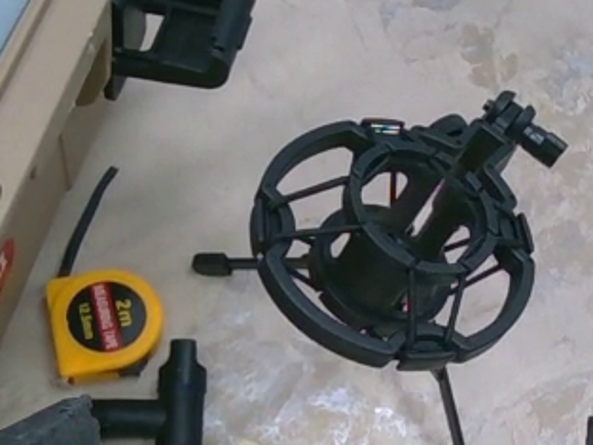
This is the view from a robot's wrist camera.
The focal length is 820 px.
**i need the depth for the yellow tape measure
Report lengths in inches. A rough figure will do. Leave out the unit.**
17

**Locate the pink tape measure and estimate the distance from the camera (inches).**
Not in this picture

